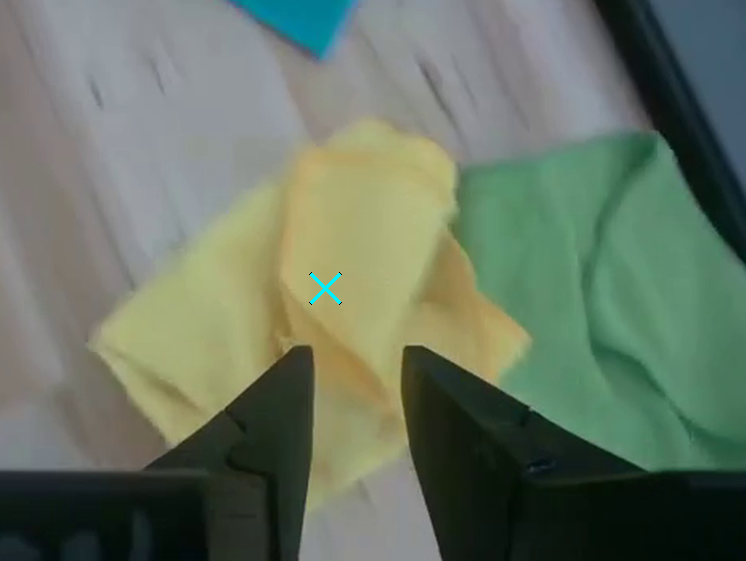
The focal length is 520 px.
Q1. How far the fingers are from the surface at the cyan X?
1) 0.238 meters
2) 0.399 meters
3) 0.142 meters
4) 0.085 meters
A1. 4

